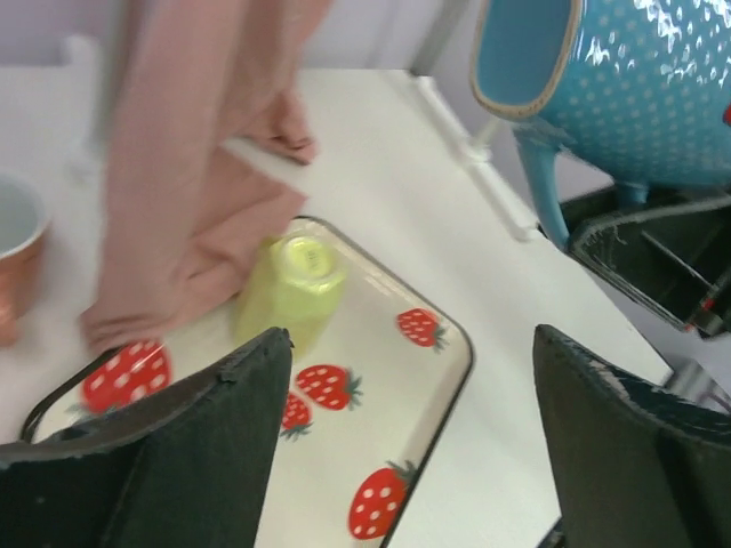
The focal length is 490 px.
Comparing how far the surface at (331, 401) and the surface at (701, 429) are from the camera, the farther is the surface at (331, 401).
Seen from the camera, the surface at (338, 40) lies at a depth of 80 cm.
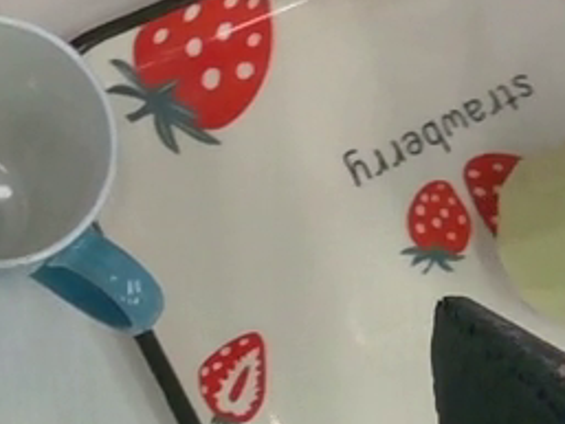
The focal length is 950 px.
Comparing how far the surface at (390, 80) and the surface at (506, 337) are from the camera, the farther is the surface at (390, 80).
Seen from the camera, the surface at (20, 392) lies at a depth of 37 cm.
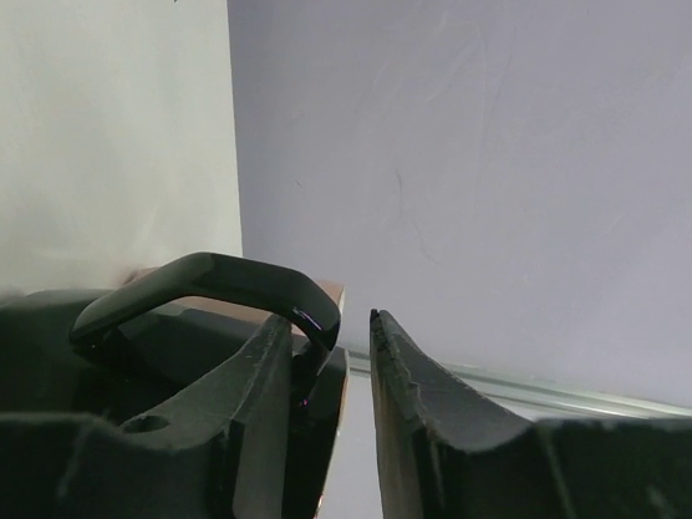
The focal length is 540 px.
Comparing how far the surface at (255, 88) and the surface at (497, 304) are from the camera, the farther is the surface at (497, 304).
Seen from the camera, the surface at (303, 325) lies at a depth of 13 cm.
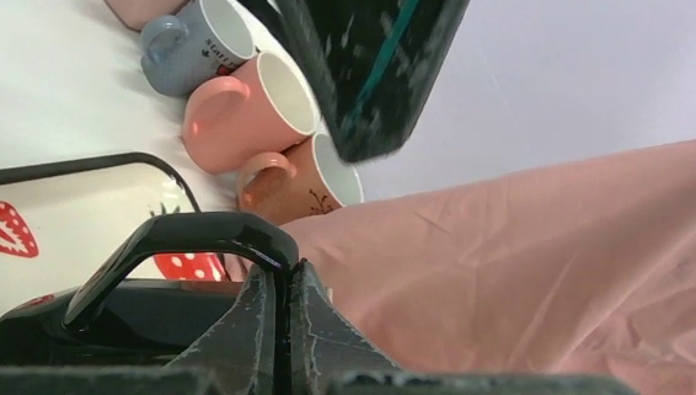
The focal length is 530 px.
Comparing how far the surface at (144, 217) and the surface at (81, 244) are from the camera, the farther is the surface at (144, 217).
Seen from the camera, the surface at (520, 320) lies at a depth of 39 cm.
